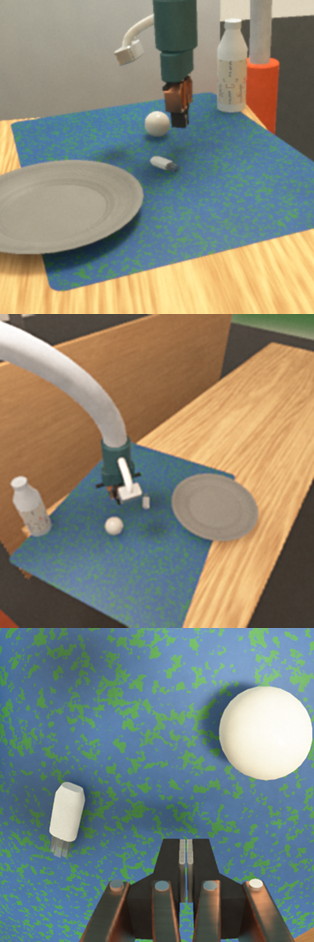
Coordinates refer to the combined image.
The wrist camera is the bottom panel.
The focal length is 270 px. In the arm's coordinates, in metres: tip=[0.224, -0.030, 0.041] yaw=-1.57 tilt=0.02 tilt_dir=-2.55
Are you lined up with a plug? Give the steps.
Plug: pixel (66, 817)
Going straight down, the gripper lands at: (185, 818)
Gap right in the image ≈ -0.068 m
Gap up in the image ≈ 0.005 m
Image right, in the arm's axes = (cos(yaw), sin(yaw)) = (cos(-1.57), sin(-1.57)) = (0.001, -1.000)
Image up, in the arm's axes = (-sin(yaw), cos(yaw)) = (1.000, 0.001)
Move = gap right × image right + gap up × image up = -0.068 × (0.001, -1.000) + 0.005 × (1.000, 0.001) = (0.005, 0.068) m
New position = tip + move = (0.224, -0.030) + (0.005, 0.068) = (0.229, 0.038) m
Distance to move = √(0.005² + 0.068²) = 0.068 m
Lined up (within 0.02 m)? 0.068 ≥ 0.02, so no
